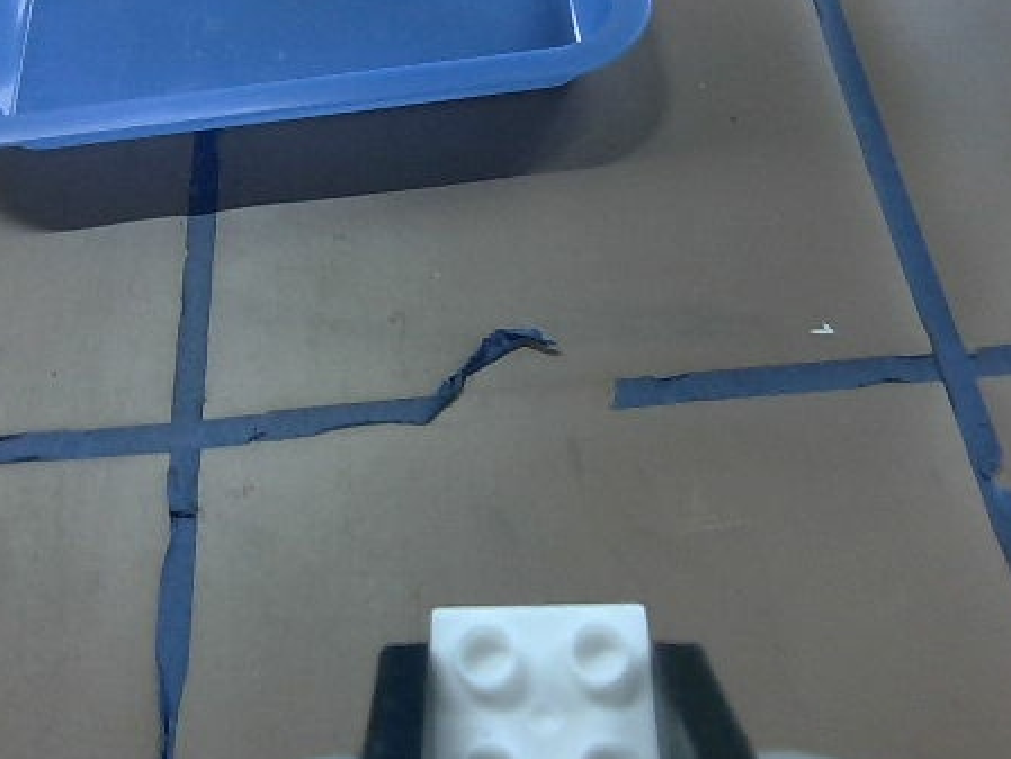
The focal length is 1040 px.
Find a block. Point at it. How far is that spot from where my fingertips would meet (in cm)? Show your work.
Where the fingertips would meet: at (543, 718), depth ~ 16.0 cm
Block: at (541, 744), depth ~ 13.7 cm
Ahead = object depth - fingertip depth = 13.7 - 16.0 = -2.3 cm
Right of the fingertips ~ -0.2 cm
Down from the fingertips ~ -0.5 cm
Straight-line distance = sqrt(ahead**2 + right**2 + down**2) = sqrt((-2.3)**2 + (-0.2)**2 + (-0.5)**2) = 2.4 cm
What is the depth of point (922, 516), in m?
0.30
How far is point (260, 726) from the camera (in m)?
0.28
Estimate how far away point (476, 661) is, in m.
0.14
